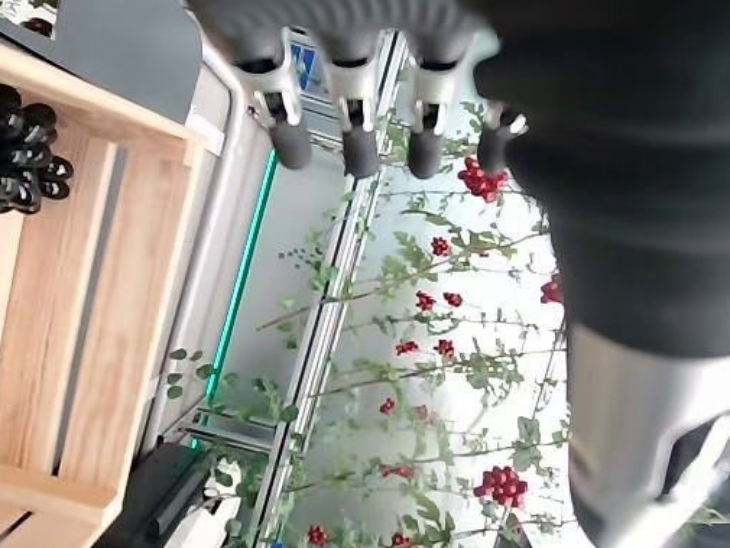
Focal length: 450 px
Q1. camera to the surface at 565,260 distance pls
1: 0.113 m
2: 0.073 m
A1. 2

Q2. Assess if the surface at 612,516 is at a larger distance from the camera than the surface at 427,126.
1: No
2: Yes
A2. 1

Q3. please estimate depth for the surface at 638,532
1: 0.150 m
2: 0.093 m
3: 0.240 m
A3. 2

Q4. What's the depth to the surface at 18,457?
1: 0.224 m
2: 0.726 m
3: 0.403 m
4: 0.124 m
A4. 3

Q5. Work out how far the surface at 648,317 is from the camera's viewpoint.
1: 0.097 m
2: 0.067 m
3: 0.046 m
A5. 2

Q6. For this image, determine the depth of the surface at 545,22.
1: 0.089 m
2: 0.058 m
3: 0.135 m
A6. 2

